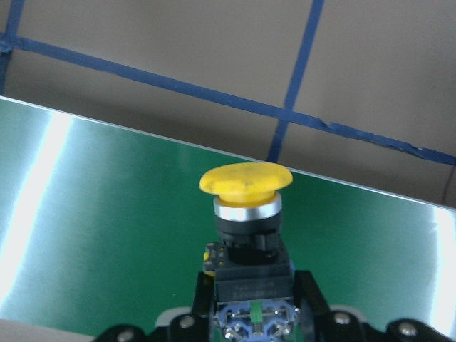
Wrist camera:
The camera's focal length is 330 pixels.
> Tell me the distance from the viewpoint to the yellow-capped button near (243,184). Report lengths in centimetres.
14.2 cm
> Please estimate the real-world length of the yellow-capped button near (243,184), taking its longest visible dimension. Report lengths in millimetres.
40 mm
